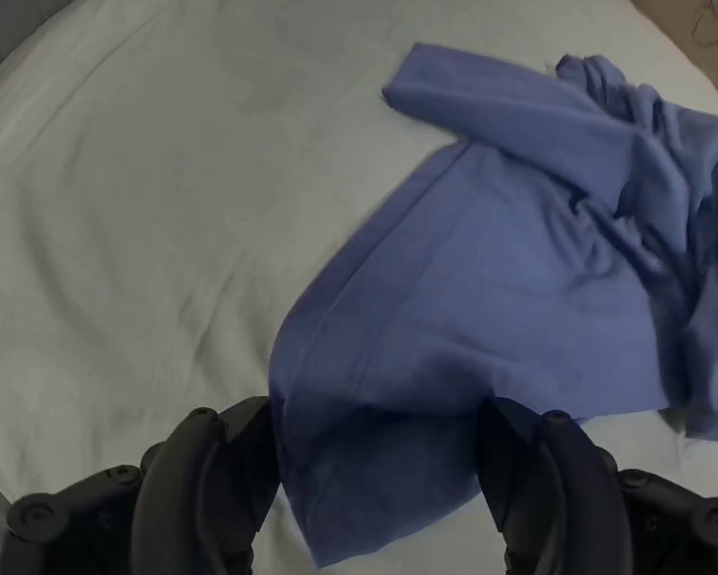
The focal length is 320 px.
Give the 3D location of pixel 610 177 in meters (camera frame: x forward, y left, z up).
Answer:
(0.158, -0.162, 0.069)

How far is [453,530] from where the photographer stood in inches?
4.24

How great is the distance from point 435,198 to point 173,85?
188 mm

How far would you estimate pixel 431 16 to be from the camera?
0.206 m

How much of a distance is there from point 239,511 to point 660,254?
259mm

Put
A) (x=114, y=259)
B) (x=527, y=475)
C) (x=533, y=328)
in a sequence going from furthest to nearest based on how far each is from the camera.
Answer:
(x=533, y=328), (x=114, y=259), (x=527, y=475)

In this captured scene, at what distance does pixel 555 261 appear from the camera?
0.158 metres

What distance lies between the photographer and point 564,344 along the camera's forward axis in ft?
0.477

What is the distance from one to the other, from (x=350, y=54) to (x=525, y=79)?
12.1 cm

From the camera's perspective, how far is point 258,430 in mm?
110

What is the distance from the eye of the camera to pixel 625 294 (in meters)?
0.150

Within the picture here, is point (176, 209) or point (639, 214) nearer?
point (176, 209)

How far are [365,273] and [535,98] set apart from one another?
0.165m

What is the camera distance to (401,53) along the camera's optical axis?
0.592ft

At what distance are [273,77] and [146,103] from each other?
0.087 meters

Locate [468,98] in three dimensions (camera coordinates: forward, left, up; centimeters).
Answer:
(16.7, -6.6, 11.6)

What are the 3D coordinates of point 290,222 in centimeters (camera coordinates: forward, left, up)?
(13.0, 2.8, 2.6)

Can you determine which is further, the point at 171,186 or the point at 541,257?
the point at 541,257

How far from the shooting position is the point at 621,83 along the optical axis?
152mm

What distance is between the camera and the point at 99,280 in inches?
4.82

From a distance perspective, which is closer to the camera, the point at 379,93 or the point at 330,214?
the point at 330,214

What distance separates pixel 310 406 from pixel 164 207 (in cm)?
11.0

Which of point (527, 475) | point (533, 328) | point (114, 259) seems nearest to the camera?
point (527, 475)
